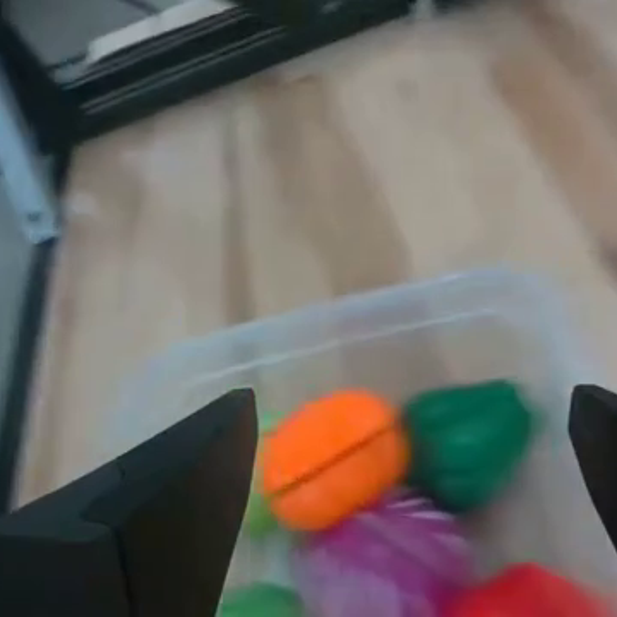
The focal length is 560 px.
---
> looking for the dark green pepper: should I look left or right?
right
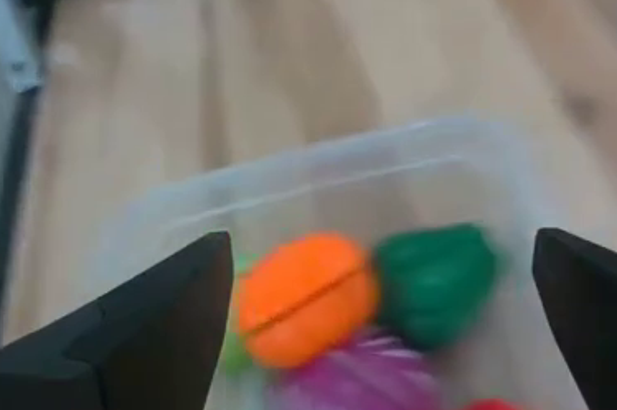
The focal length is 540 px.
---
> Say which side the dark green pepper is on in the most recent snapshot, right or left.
right
